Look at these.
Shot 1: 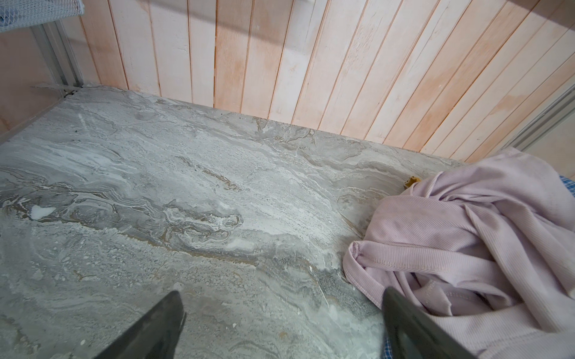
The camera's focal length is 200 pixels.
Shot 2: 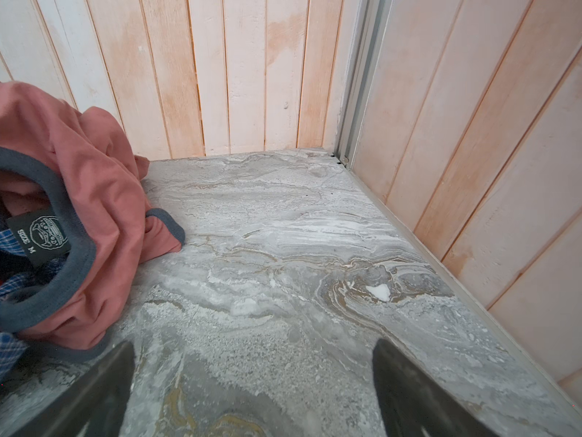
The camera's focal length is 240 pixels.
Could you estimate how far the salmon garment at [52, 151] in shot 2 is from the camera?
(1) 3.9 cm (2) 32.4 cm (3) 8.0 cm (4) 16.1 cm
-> 4
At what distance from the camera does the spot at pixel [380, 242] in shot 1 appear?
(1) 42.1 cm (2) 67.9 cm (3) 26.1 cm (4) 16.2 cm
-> 3
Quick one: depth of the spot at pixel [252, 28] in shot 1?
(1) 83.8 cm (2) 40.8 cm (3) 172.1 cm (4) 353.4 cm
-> 2
